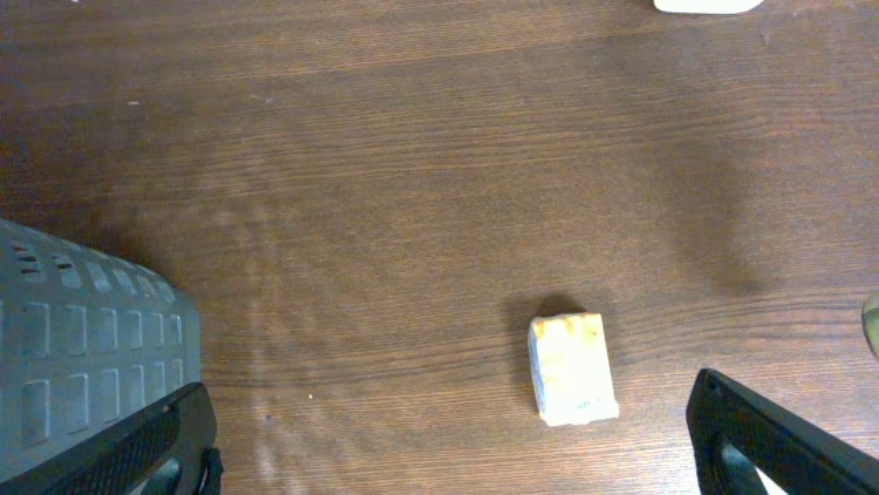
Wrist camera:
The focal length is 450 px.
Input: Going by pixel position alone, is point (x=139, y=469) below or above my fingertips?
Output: Point (x=139, y=469) appears below the fingertips in the image.
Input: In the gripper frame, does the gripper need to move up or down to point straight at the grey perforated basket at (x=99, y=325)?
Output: Go down.
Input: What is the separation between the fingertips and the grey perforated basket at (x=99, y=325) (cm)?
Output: 23.5 cm in a straight line.
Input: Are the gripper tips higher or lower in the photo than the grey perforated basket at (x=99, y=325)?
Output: In the photo, the gripper tips appear lower than the grey perforated basket at (x=99, y=325).
